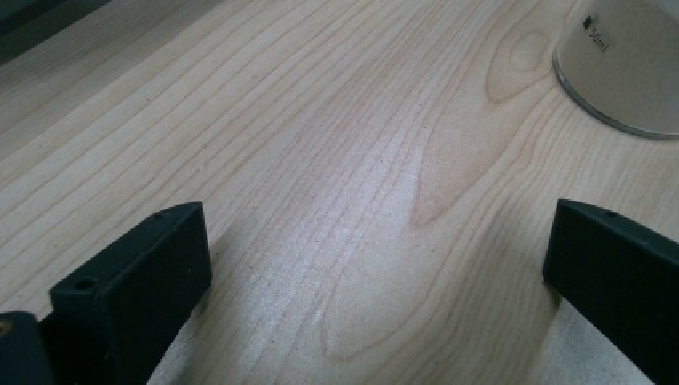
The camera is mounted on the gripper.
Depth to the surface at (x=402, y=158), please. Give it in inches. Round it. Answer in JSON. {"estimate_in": 5}
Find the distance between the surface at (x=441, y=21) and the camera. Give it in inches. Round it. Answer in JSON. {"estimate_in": 6}
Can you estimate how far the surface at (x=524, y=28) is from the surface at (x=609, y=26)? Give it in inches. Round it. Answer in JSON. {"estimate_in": 2}
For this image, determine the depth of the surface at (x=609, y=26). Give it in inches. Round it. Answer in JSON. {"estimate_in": 4}
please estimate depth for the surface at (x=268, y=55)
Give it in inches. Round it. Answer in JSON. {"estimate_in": 5}
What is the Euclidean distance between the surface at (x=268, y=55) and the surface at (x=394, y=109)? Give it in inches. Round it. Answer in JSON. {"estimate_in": 2}
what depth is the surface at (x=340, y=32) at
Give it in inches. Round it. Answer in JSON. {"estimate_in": 6}
